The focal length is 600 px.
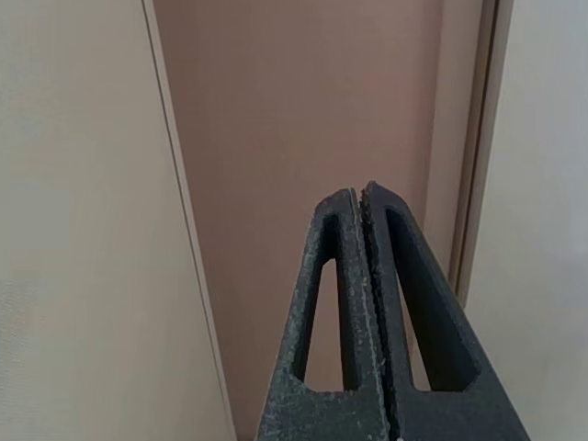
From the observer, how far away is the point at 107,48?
392 millimetres

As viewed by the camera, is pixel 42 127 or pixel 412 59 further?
pixel 412 59

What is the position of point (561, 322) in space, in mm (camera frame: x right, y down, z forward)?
(307, 116, 673)

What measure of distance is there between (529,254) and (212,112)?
1.187 feet

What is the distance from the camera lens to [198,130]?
0.626m

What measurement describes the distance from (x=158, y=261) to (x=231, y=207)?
20.2cm

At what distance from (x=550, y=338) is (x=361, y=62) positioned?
392mm

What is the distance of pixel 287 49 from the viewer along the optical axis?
56.8cm

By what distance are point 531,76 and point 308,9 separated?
0.677 ft

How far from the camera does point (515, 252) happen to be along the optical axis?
62.0 cm

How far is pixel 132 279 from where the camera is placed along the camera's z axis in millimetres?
420

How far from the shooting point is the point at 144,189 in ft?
1.487

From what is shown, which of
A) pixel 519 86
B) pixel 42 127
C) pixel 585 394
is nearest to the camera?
pixel 42 127

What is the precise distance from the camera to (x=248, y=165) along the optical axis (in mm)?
643

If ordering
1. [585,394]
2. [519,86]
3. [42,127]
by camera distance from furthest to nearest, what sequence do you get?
[585,394], [519,86], [42,127]

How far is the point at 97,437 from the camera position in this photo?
359mm

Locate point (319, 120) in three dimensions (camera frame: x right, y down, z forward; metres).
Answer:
(0.026, -0.100, 0.603)

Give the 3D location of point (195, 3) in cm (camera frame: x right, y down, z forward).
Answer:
(-9.0, -19.9, 55.4)

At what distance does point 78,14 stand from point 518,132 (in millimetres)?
387

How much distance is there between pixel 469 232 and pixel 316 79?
22.4 centimetres

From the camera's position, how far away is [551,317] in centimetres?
67.0

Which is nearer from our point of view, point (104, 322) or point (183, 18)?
point (104, 322)

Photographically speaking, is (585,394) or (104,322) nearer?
(104,322)
